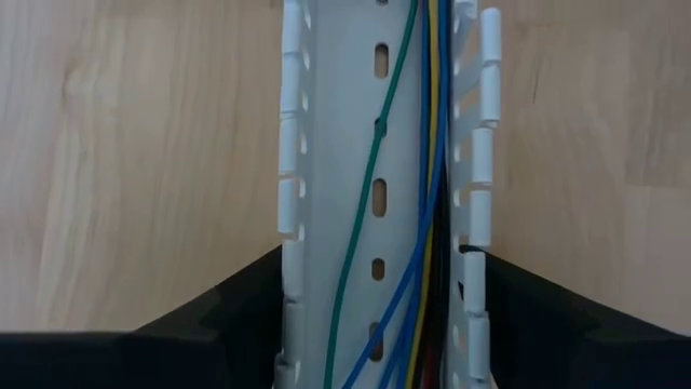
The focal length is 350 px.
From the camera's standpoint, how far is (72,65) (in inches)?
5.24

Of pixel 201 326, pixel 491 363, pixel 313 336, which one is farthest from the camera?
pixel 313 336

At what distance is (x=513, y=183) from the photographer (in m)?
0.13

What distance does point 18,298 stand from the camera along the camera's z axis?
13.0 centimetres

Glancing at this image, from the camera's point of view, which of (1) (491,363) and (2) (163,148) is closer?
(1) (491,363)

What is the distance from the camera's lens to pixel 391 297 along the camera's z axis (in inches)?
4.72

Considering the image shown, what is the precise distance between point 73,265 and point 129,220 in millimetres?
27

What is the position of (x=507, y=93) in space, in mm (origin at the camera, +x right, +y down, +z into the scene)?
(59, -38, 128)

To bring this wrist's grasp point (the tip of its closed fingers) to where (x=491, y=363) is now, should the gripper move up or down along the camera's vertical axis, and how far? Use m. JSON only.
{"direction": "down", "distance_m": 0.022}

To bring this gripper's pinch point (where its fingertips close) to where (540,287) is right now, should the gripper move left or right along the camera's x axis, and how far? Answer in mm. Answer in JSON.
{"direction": "right", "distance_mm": 31}

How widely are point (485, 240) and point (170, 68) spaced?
0.13 meters

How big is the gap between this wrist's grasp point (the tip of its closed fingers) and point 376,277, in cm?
1.5

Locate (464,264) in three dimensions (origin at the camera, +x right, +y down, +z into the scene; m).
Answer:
(0.030, 0.017, 0.090)

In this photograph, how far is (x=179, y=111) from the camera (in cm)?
13.1

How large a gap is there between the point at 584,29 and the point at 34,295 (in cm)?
22.8

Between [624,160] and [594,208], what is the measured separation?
0.02 m

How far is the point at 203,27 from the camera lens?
13.2cm

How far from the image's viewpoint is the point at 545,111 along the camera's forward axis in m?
0.13

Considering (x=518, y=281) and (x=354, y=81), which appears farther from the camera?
(x=354, y=81)

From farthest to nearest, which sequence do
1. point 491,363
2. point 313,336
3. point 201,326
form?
point 313,336
point 491,363
point 201,326

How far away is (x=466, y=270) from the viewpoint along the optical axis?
0.09 meters

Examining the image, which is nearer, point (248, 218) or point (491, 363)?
point (491, 363)

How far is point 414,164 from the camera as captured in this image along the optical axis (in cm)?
12.4

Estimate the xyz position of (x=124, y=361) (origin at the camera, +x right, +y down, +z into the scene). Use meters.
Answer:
(-0.023, 0.017, 0.035)

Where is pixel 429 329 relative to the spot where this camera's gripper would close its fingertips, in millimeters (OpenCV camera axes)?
(16, 23, 2)

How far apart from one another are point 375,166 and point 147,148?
0.282 feet

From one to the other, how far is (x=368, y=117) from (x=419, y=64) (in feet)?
0.09
